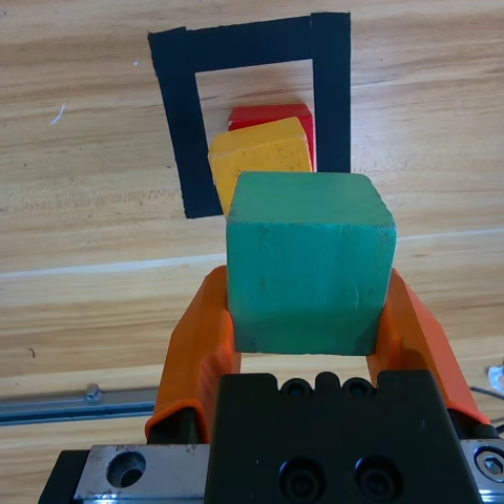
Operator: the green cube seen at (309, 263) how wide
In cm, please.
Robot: 4.0 centimetres, roughly.
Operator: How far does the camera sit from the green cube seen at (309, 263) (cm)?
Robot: I'd say 10.0 centimetres.
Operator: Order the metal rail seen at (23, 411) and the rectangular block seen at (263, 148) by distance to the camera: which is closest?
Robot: The rectangular block is closer to the camera.
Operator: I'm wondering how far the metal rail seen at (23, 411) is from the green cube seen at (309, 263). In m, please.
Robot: It comes to 0.322 metres.
